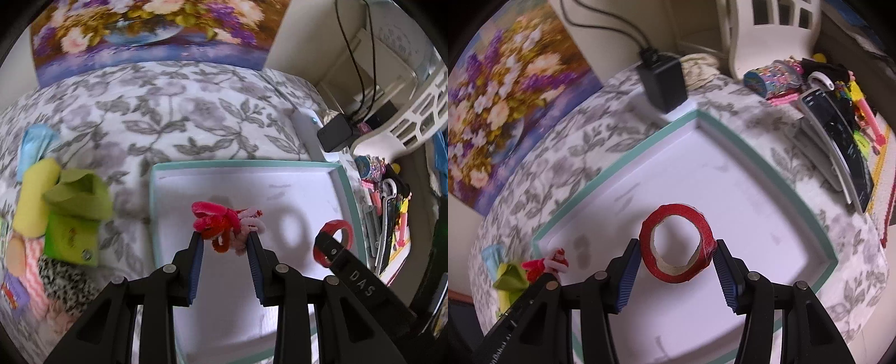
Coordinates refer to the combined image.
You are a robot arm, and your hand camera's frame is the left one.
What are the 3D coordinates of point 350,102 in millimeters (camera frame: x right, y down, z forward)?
(536, -378, 500)

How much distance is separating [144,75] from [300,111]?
11.80 inches

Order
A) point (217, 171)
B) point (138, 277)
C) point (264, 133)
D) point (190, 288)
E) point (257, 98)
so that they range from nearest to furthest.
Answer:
1. point (190, 288)
2. point (138, 277)
3. point (217, 171)
4. point (264, 133)
5. point (257, 98)

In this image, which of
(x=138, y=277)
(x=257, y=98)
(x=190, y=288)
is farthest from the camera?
(x=257, y=98)

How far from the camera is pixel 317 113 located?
0.33m

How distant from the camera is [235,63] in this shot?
12.01 inches

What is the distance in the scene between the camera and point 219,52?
27.7 cm

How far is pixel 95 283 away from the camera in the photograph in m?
0.13

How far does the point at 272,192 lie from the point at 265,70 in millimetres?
330

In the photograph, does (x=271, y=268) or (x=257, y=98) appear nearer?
(x=271, y=268)

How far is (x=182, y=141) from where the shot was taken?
0.699 feet

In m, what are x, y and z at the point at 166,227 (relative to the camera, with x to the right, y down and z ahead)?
(-0.059, 0.037, 0.172)

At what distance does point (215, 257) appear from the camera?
0.569 feet

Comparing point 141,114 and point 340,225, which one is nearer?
point 340,225

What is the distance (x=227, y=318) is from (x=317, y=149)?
0.28 m

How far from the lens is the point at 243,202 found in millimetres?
202

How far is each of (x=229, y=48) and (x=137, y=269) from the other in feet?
1.37

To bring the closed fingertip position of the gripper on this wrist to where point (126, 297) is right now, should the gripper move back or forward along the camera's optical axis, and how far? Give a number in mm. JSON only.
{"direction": "back", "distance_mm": 74}

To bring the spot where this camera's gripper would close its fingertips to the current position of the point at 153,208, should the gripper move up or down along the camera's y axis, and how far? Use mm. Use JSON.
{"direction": "up", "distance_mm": 20}

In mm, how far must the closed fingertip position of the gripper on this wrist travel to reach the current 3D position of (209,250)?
53

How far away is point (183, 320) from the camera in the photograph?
0.14 metres

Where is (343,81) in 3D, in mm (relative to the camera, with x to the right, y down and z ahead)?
(426, -394, 403)

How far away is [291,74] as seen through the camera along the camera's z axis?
389 millimetres

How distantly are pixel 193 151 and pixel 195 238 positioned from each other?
0.14 m

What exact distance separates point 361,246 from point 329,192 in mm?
111

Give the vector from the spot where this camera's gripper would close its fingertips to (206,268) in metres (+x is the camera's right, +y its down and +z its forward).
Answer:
(-0.017, 0.044, 0.037)

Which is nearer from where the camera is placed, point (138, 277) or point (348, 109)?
point (138, 277)
